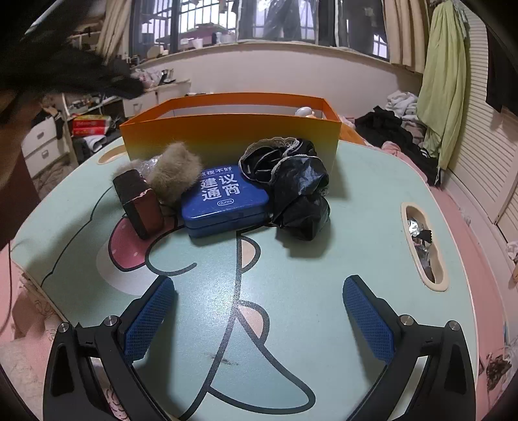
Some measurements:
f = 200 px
Query: Any idea how wide the blue tin is?
Result: 64 millimeters.
Query: Between the blue tin at pixel 223,200 and the orange box at pixel 216,126, what's the distance?
Result: 73 millimeters.
Query: Guess how far the blue tin is from the lens.
Result: 144 millimeters.
